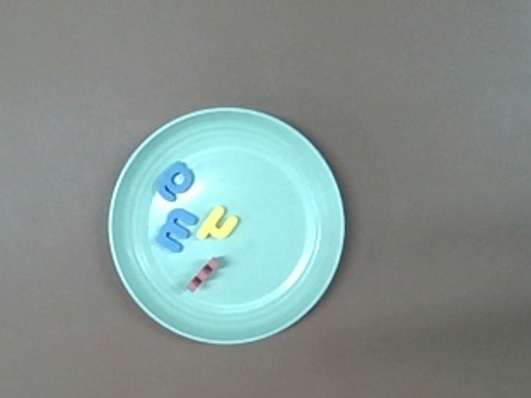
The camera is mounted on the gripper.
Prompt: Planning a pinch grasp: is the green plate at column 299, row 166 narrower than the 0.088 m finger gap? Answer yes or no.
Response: No

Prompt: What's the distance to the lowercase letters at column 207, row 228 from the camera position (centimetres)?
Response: The depth is 57.7 cm.

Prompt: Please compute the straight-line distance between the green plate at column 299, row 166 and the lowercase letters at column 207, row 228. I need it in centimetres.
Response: approx 9.4 cm

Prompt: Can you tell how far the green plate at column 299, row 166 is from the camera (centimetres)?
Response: Approximately 55.8 cm.

